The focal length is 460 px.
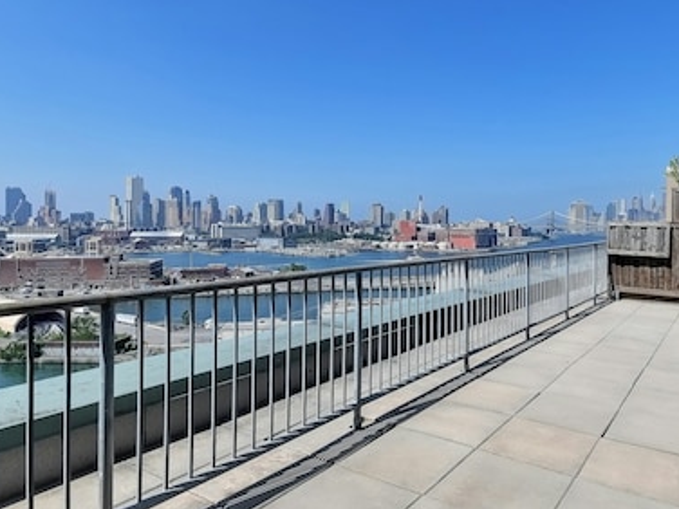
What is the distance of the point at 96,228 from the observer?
4623cm

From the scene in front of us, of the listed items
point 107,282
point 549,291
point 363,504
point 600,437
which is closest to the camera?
point 363,504

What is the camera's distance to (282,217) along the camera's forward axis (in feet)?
207

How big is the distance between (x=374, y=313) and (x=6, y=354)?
205 centimetres

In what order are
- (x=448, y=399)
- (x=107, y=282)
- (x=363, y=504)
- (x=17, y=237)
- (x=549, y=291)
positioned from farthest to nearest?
1. (x=17, y=237)
2. (x=107, y=282)
3. (x=549, y=291)
4. (x=448, y=399)
5. (x=363, y=504)

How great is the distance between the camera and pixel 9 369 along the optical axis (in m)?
7.31

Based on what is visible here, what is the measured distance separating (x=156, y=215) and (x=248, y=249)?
2624cm

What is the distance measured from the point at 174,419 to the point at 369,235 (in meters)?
35.8

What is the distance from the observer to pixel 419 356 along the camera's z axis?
3684mm

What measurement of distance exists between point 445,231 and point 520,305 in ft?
46.9

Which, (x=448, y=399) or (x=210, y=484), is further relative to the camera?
(x=448, y=399)

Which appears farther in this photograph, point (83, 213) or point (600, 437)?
point (83, 213)

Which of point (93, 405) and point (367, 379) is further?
point (367, 379)

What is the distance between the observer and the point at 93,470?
3185 mm

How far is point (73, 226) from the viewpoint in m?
47.3

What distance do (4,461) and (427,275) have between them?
271 centimetres

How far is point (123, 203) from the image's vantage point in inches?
2445

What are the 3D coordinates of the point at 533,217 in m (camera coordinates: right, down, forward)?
(12.49, -2.36, 27.52)

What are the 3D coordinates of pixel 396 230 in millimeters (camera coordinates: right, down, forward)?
(4298, -1747, 32133)

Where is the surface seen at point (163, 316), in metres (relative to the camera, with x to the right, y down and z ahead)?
(-0.74, 0.27, 2.25)

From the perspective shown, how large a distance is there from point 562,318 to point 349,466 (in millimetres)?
4631

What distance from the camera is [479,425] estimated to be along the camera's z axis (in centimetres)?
295

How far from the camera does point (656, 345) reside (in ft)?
15.1
